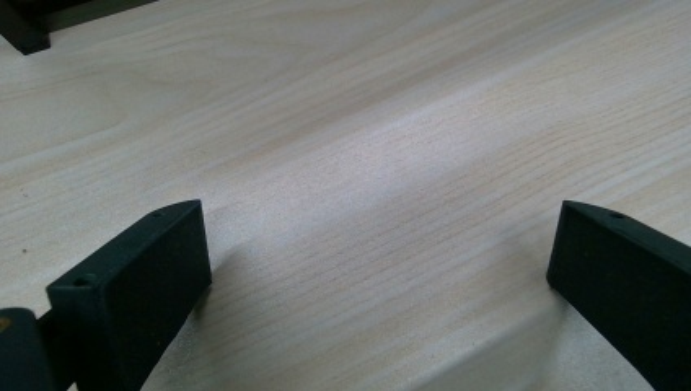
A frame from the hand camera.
Depth estimate for the surface at x=590, y=193, please.
0.159 m
Is the distance from the camera to the surface at x=263, y=106 smaller than the distance from the camera to the surface at x=101, y=342? (yes/no)
No
How much distance separates the camera from the surface at x=463, y=116?
0.180 m
Need the farther of the surface at x=92, y=338 and the surface at x=302, y=100 from the camera.
The surface at x=302, y=100
camera to the surface at x=38, y=199 distance pls
0.160 m
how far away is the surface at x=302, y=100 from the surface at x=101, y=342
0.145 m
